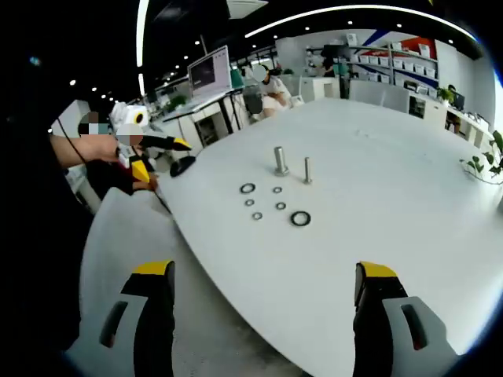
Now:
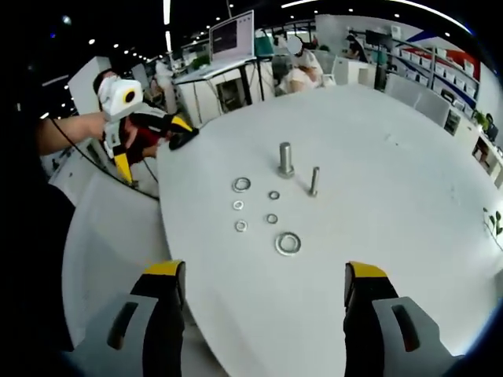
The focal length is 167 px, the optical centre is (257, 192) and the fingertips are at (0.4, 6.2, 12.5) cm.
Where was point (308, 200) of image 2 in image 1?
[306, 187]
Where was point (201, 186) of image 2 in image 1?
[211, 196]
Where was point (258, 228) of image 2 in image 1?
[271, 214]
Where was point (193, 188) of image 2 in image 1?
[204, 200]
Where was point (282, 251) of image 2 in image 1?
[296, 225]
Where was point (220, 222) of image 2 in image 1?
[237, 218]
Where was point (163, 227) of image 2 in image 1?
[181, 233]
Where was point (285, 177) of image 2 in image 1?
[282, 175]
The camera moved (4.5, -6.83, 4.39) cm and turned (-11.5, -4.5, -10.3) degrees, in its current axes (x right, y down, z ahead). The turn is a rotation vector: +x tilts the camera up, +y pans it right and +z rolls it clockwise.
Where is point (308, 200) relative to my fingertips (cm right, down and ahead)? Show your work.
Match in image 1: (306, 187)
Lens distortion: small
With the camera's turn undone = (306, 187) rotated by (11.5, 4.5, 10.3) degrees = (325, 163)
Disparity in y = 163 - 200 = -37 px
Pixels from centre = 163 - 192 = -29 px
Depth = (focal length × move down - pixels from centre × move ahead) / disparity = (167 × (-6.83) - (-29) × 4.39) / (-37) = (-1140.61 - (-127.31)) / (-37) = -1013.3 / (-37) = 27.4 cm
Right of the camera ≈ 8.6 cm
Down from the camera ≈ 1.4 cm
From the fingertips = (right, down, depth) - fingertips = (8.6, 1.4, 27.4) - (0.4, 6.2, 12.5) = (8.2, -4.8, 14.9) cm
Between the fingers? no
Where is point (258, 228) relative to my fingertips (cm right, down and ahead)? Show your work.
Match in image 1: (271, 214)
Lens distortion: small
With the camera's turn undone = (271, 214) rotated by (11.5, 4.5, 10.3) degrees = (283, 184)
Disparity in y = 184 - 228 = -44 px
Pixels from centre = 184 - 192 = -8 px
Depth = (focal length × move down - pixels from centre × move ahead) / disparity = (167 × (-6.83) - (-8) × 4.39) / (-44) = (-1140.61 - (-35.12)) / (-44) = -1105.49 / (-44) = 25.1 cm
Right of the camera = (x - centre x) × depth / focal length = (258 - 257) × 25.1 / 167 = 0.2 cm
Down from the camera = (y - centre y) × depth / focal length = (228 - 192) × 25.1 / 167 = 5.4 cm
From the fingertips = (right, down, depth) - fingertips = (0.2, 5.4, 25.1) - (0.4, 6.2, 12.5) = (-0.2, -0.8, 12.6) cm
Between the fingers? no
